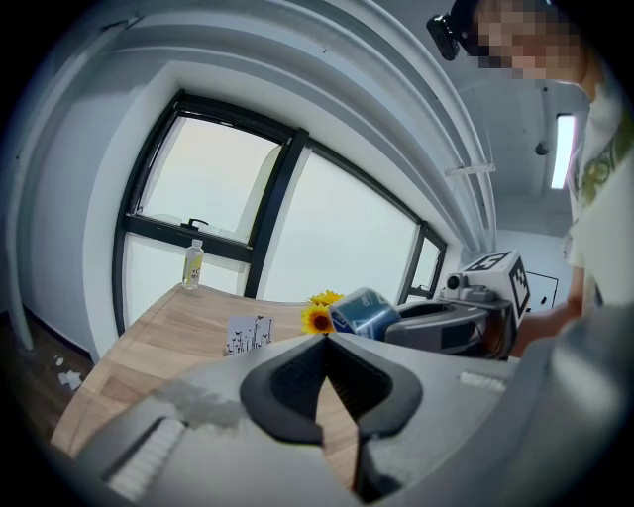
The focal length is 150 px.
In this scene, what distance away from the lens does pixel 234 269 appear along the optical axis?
0.877m

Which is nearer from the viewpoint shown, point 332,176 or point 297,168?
point 297,168

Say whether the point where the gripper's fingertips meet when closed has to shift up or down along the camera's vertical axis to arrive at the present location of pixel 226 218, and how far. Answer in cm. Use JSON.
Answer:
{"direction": "up", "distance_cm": 28.1}

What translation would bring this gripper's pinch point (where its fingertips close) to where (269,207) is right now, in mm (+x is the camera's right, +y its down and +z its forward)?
(-297, -333, 729)

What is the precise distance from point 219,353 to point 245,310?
235 millimetres

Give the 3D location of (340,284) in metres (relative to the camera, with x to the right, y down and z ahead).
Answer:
(0.181, 0.254, 1.229)

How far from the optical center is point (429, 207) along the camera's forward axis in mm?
1224

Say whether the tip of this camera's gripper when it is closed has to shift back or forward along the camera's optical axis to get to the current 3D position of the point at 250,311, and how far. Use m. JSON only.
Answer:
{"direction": "forward", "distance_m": 0.393}

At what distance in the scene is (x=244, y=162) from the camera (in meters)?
0.812

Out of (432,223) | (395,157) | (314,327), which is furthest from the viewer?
(432,223)

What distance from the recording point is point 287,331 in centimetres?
45.7

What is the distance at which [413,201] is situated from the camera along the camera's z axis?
4.147 feet

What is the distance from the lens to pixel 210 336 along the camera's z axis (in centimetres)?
30.5

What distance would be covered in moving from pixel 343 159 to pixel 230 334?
1.229 metres

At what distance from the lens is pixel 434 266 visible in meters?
1.891

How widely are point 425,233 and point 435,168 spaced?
80.5 cm

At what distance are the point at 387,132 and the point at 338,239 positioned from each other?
0.887 m

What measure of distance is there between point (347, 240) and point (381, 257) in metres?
0.467

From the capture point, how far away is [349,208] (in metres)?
1.161

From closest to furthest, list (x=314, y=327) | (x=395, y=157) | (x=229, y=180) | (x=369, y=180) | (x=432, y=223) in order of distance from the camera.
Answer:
(x=314, y=327) → (x=229, y=180) → (x=395, y=157) → (x=369, y=180) → (x=432, y=223)

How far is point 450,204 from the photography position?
1.340 m

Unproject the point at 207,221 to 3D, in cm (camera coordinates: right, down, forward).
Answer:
(-69.1, -20.7, 79.3)

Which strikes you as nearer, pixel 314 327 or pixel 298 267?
pixel 314 327

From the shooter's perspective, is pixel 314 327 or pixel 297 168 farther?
pixel 297 168

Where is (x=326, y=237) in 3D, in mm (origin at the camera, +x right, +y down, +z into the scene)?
(58, -131, 1114)

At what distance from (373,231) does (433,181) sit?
0.780 meters

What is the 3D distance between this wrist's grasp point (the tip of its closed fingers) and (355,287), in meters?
1.263
